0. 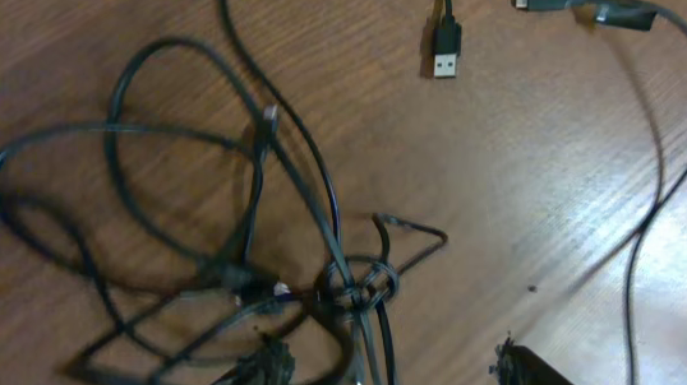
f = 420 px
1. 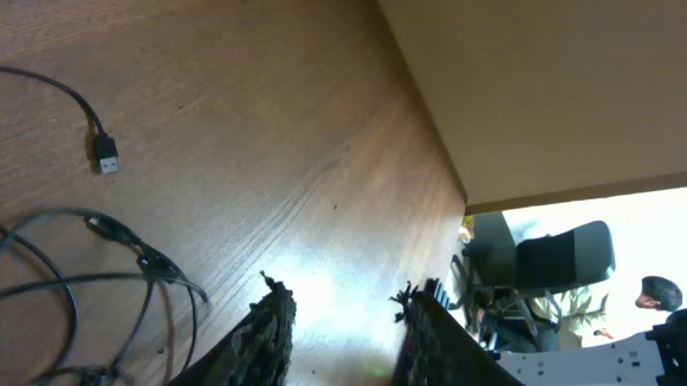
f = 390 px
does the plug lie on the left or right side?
left
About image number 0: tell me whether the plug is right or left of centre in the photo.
right
